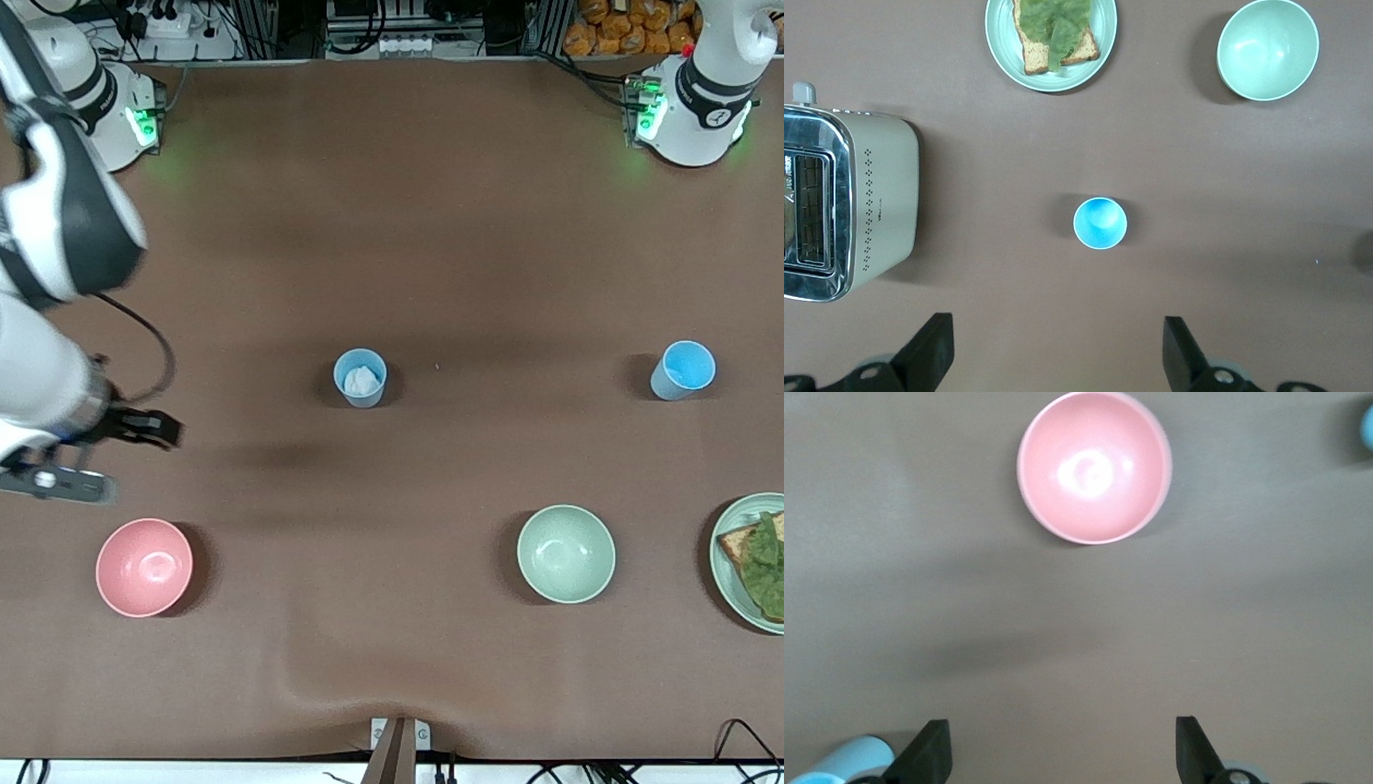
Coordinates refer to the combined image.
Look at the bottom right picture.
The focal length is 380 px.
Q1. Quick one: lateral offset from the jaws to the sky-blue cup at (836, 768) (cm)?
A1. Left by 23.3 cm.

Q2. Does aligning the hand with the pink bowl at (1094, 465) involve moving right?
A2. Yep.

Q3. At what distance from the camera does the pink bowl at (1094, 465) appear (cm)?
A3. 38.2 cm.

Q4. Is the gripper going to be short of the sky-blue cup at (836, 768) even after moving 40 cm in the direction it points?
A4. Nope.

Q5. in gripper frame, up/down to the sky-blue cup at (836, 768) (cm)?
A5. Down by 14.3 cm.

